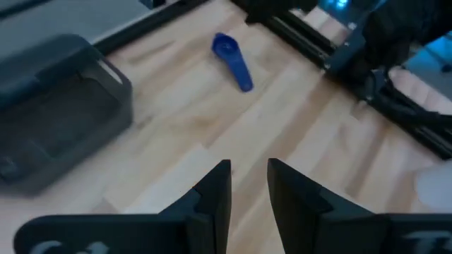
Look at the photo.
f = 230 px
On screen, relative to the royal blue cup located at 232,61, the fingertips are lower.
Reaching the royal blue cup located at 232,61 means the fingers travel 0.2 cm left, 2.6 cm up and 37.1 cm forward.
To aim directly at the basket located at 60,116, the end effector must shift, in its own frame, down.
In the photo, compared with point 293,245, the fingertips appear higher.
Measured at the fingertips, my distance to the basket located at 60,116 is 35.2 cm.
